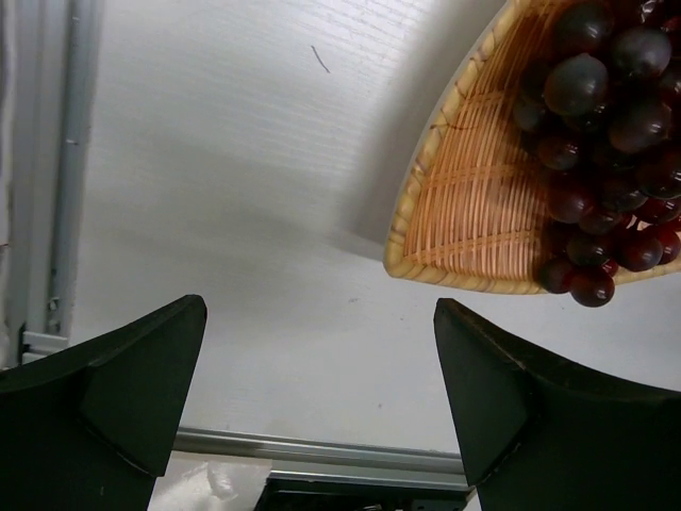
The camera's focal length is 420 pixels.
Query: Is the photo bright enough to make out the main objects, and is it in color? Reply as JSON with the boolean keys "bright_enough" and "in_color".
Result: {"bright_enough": true, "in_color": true}
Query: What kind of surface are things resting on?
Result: A white or pale grey flat surface with metal framing.
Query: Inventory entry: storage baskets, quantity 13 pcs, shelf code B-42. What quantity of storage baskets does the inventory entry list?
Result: 13 pcs
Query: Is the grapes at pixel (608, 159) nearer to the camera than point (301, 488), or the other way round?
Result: The grapes at pixel (608, 159).
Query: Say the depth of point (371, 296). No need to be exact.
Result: 26 centimeters.
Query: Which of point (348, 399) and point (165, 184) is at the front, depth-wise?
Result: Point (165, 184).
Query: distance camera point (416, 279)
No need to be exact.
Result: 21 centimeters.
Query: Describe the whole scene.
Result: A woven basket holding dark red and purple grapes sits at the upper right on a pale surface. Two dark gripper fingers reach in from the bottom corners. Metal framing runs along the left side and the bottom of the surface.
